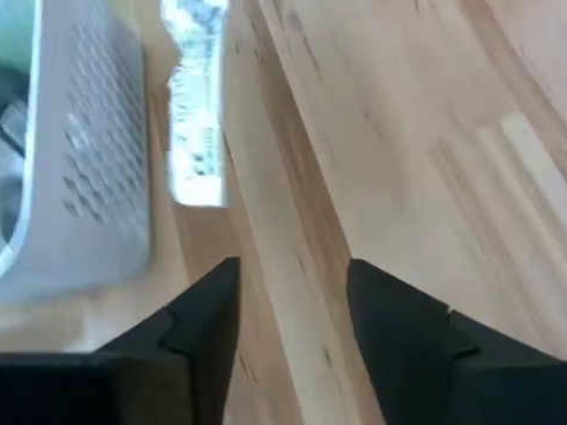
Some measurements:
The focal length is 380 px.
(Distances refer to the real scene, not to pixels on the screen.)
How distant is the point at (506,367) from the point at (25,266)?
16.0 cm
Depth reading at the point at (183,23)?
11.1 cm
From where this photo was taken, how far away is the point at (25,266)?
14.3 cm
The point at (468,125) is how far from the point at (552,307)?
8.0 cm
Depth of the point at (506,367) from the viewer?
5.0 cm
What distance is the point at (478,130) from the camera at?
17.0 cm
